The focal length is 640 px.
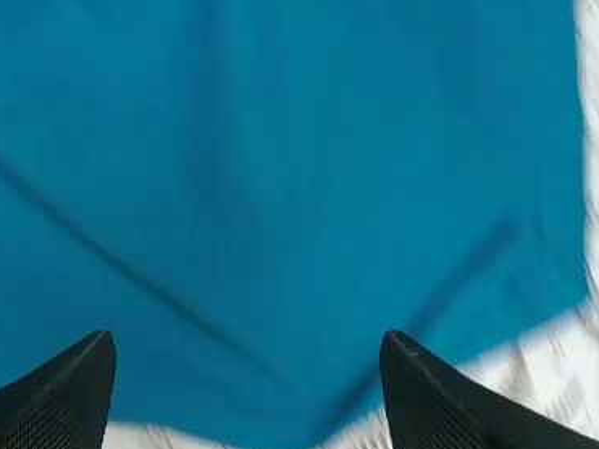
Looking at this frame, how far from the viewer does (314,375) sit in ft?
0.81

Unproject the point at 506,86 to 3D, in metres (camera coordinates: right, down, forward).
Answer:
(0.075, -0.050, 0.240)

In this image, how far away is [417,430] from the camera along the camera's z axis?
0.12 metres

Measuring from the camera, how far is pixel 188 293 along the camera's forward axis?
0.759ft

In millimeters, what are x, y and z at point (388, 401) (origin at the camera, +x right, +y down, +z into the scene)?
(20, 40, 142)

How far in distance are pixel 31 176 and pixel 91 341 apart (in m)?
0.10

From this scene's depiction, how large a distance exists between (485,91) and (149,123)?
12.2 centimetres

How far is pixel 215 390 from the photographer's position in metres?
0.24

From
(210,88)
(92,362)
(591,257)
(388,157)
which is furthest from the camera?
(591,257)

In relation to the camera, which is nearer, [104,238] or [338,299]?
[104,238]

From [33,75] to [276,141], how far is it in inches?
3.33

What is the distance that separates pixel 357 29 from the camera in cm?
22.4

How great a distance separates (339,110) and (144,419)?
5.50 inches

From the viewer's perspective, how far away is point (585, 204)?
258 millimetres

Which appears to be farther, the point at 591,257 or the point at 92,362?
the point at 591,257

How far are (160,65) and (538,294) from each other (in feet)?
0.55

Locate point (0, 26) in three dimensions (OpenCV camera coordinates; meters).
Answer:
(-0.098, -0.065, 0.204)

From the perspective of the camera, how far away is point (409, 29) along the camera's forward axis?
22.9 cm

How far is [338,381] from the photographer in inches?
9.82

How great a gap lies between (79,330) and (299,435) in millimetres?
96

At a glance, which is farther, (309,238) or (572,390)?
(572,390)

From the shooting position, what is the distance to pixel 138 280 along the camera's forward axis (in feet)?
0.74

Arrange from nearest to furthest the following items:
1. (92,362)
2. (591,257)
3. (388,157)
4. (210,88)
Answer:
1. (92,362)
2. (210,88)
3. (388,157)
4. (591,257)
